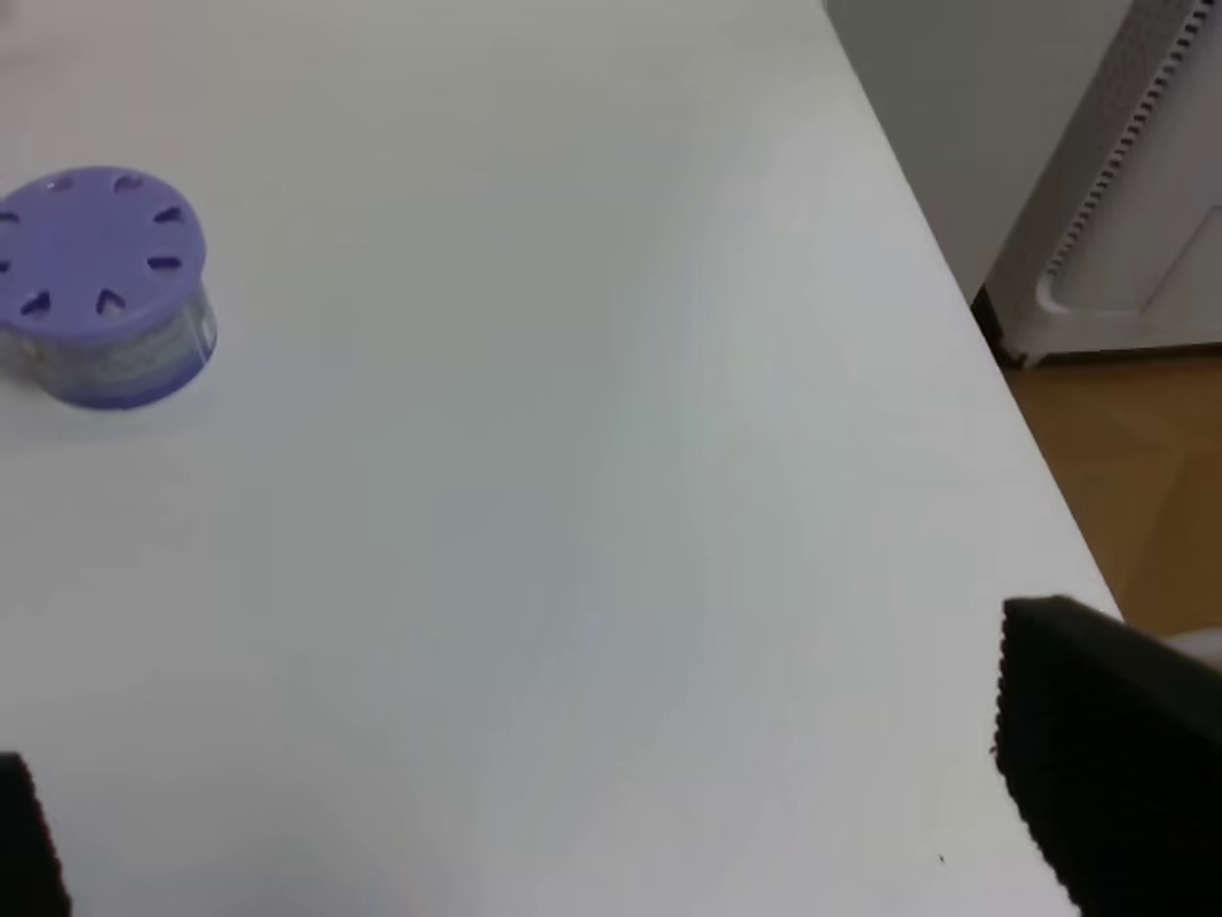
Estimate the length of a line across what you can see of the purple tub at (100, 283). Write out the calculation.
True span ≈ 8.0 cm
Edge pixels: (108, 167), (108, 409)
Span in pixels = 409 - 167 = 242 px
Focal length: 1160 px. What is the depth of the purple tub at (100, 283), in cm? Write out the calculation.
Depth = focal length * true span / span in pixels = 1160 * 8.0 / 242 = 38.3 cm
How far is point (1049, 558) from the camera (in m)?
0.40
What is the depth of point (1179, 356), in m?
1.51
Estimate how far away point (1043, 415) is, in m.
1.44
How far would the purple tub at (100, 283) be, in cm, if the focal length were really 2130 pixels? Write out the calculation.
Depth = focal length * true span / span in pixels = 2130 * 8.0 / 242 = 70.4 cm
